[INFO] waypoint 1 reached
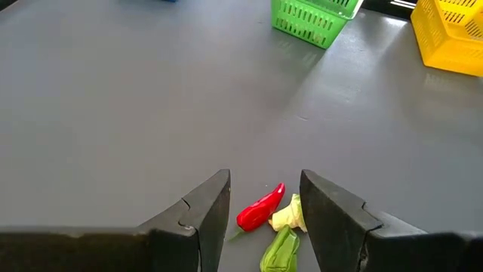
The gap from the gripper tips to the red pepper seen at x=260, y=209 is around 0.08 m.
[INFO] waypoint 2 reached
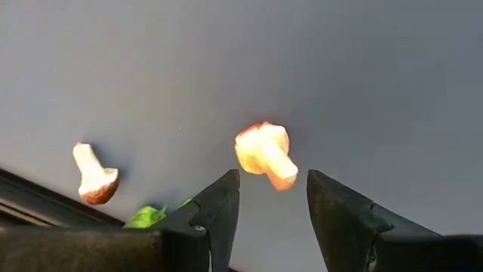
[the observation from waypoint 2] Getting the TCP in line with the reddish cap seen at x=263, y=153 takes 0.00 m to the left and 0.01 m up.
